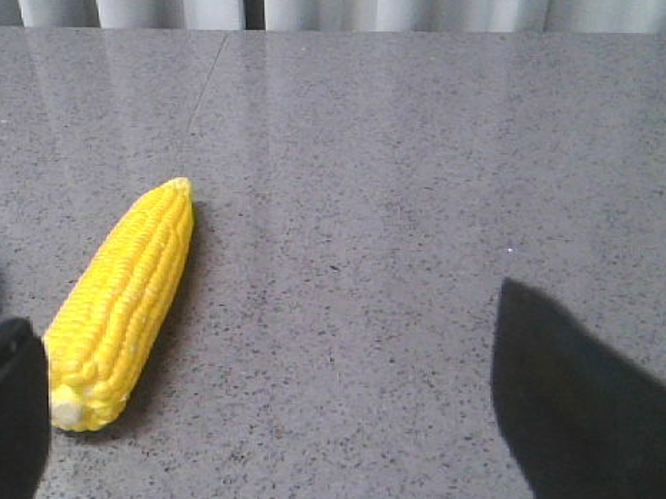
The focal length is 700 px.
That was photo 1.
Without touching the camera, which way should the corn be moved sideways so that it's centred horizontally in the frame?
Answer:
right
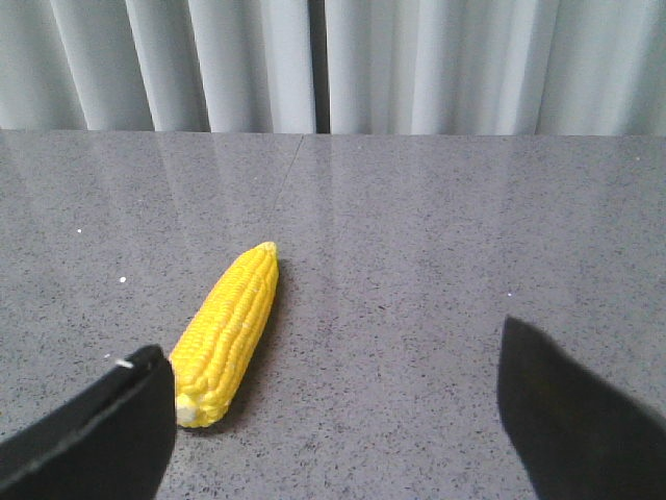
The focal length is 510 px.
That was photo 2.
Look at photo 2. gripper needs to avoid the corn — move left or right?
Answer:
right
